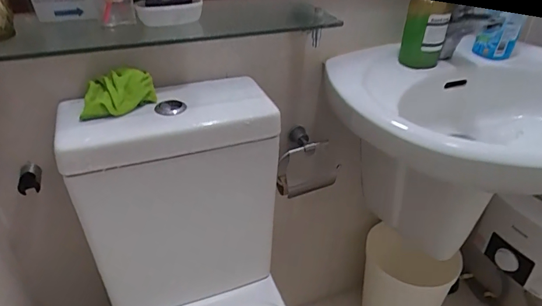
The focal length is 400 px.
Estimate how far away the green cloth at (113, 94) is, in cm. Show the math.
Opposite edges: (79, 117), (157, 97)
Physical span ≈ 11.9 cm
Span in pixels = sqrt((157 - 79)^2 + (117 - 97)^2) = 81 px
Distance = focal length * physical span / span in pixels = 400 * 11.9 / 81 = 58.8 cm
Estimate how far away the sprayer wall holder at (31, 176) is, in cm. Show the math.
Opposite edges: (26, 163), (26, 195)
Physical span ≈ 5.3 cm
Span in pixels = 195 - 163 = 32 px
Distance = focal length * physical span / span in pixels = 400 * 5.3 / 32 = 66.2 cm
